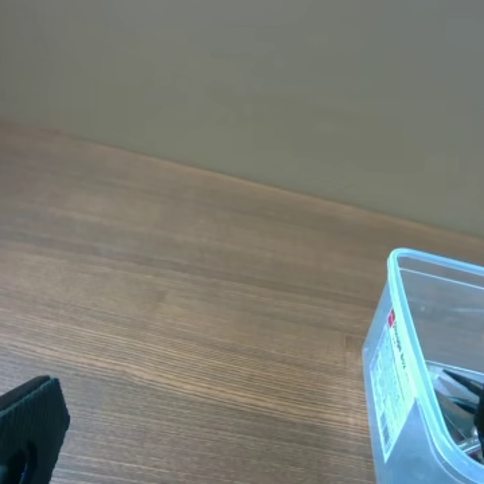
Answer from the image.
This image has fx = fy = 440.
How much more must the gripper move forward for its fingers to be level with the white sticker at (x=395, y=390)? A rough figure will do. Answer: 12 centimeters.
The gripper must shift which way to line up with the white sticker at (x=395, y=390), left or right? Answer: right
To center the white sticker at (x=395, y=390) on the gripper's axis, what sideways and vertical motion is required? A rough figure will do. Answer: Right: 7 centimeters and down: 12 centimeters.
